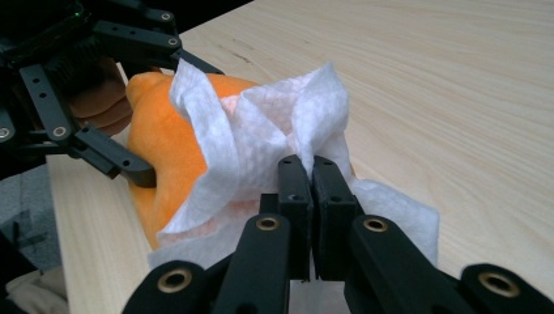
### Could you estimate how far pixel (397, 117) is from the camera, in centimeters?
The depth is 25.7 cm.

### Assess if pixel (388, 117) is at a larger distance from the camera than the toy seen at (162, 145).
Yes

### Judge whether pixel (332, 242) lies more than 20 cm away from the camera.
No

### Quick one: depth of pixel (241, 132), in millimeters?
109 mm from the camera.

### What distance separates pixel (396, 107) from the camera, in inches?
About 10.5 in from the camera.

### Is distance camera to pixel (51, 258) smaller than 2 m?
Yes

